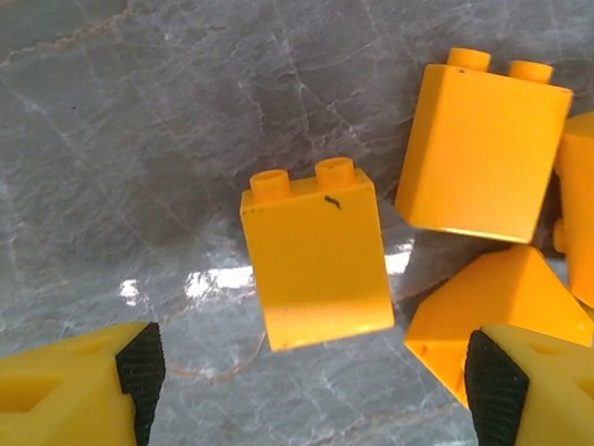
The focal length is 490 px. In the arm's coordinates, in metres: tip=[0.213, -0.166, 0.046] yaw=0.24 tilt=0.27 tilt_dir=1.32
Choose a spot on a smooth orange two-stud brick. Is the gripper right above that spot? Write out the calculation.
Smooth orange two-stud brick: pixel (317, 263)
Where the gripper would land: (303, 291)
Gap right in the image ≈ 0.003 m
Gap up in the image ≈ 0.008 m
Image right, in the arm's axes = (cos(yaw), sin(yaw)) = (cos(0.24), sin(0.24)) = (0.971, 0.238)
Image up, in the arm's axes = (-sin(yaw), cos(yaw)) = (-0.238, 0.971)
Move = gap right × image right + gap up × image up = 0.003 × (0.971, 0.238) + 0.008 × (-0.238, 0.971) = (0.001, 0.008) m
Target = tip + move = (0.213, -0.166) + (0.001, 0.008) = (0.214, -0.158) m
Distance to move = √(0.001² + 0.008²) = 0.008 m
Lined up (within 0.02 m)? 0.008 < 0.02, so yes
